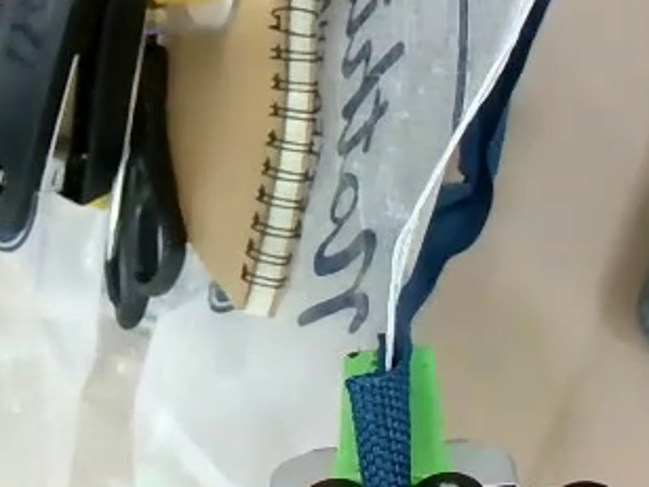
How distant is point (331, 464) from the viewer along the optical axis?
0.384 ft

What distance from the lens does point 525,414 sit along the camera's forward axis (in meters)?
0.343

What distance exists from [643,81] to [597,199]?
57mm

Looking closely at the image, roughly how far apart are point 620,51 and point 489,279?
0.117 meters

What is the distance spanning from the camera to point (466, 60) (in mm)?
121

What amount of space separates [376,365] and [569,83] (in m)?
0.237

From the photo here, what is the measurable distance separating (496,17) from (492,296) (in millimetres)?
235

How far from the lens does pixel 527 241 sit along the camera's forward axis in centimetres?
33.2

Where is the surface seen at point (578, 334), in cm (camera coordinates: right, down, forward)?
(11.6, 4.1, 33.6)

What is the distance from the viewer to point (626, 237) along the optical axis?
1.072 feet

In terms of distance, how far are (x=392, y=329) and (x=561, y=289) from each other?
228mm

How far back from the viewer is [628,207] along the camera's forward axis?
32.5 cm

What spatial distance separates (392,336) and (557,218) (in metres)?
0.225

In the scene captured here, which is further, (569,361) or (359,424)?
(569,361)

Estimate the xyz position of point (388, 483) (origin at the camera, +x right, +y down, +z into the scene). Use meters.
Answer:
(0.010, 0.035, 0.108)

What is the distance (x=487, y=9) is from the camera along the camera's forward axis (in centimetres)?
11.6

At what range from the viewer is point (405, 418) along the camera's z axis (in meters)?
0.116

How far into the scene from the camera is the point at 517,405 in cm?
34.3

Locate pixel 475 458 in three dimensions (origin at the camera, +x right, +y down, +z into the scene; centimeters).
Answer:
(2.4, 3.3, 11.6)
